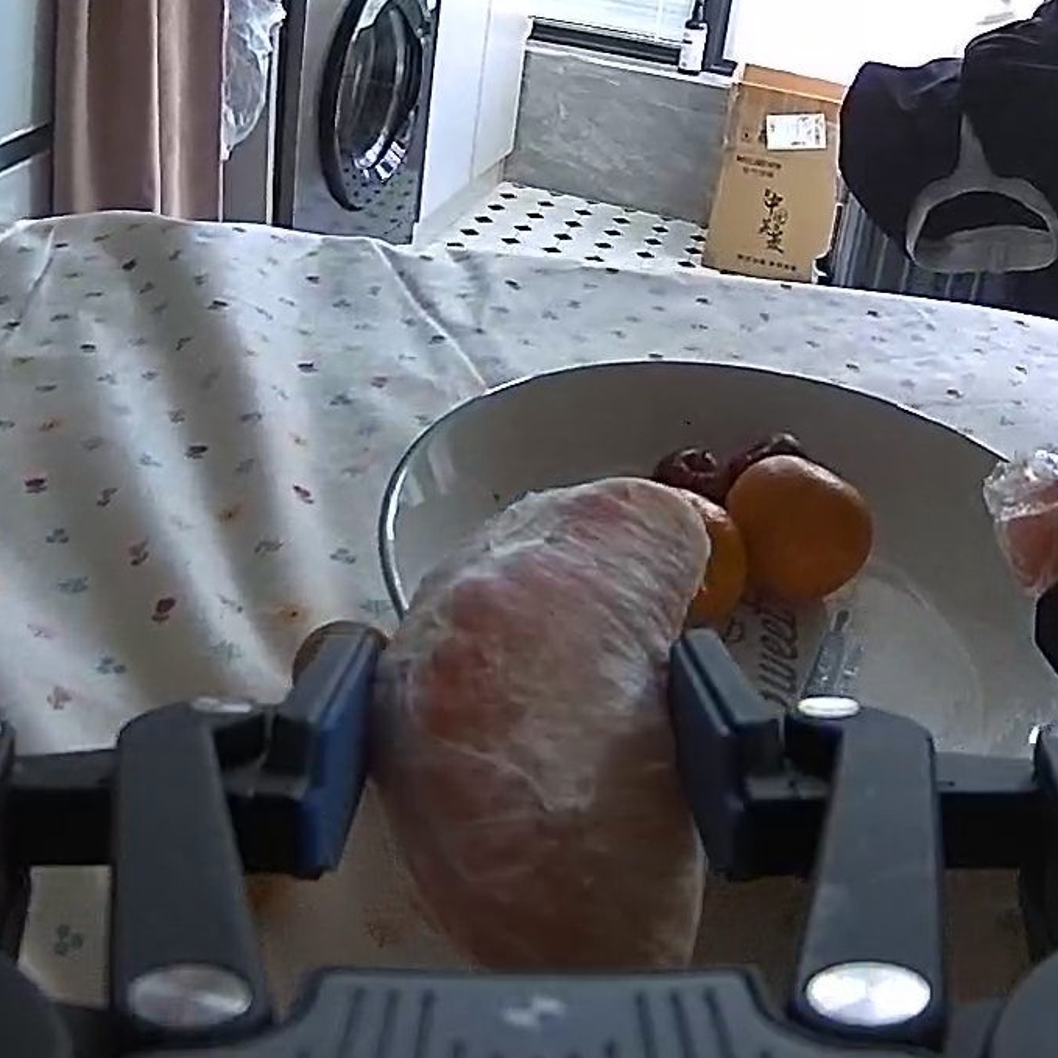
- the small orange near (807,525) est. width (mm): 36
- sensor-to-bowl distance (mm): 308
